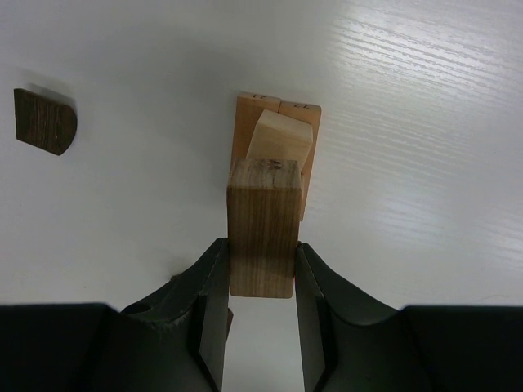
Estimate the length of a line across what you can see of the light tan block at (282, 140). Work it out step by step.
Physical size ≈ 2.9 cm
Edges: (253, 132), (309, 149)
Size in pixels = √((309 - 253)² + (149 - 132)²) = 59 px
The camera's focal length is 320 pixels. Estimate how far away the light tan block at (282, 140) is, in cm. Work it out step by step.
Distance from the camera = focal length · physical size / size in pixels = 320 · 2.9 / 59 = 15.7 cm
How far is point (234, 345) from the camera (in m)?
0.308
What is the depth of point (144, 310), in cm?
7.1
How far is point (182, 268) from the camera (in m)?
0.267
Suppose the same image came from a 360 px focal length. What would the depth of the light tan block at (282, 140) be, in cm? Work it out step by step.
Distance from the camera = focal length · physical size / size in pixels = 360 · 2.9 / 59 = 17.7 cm
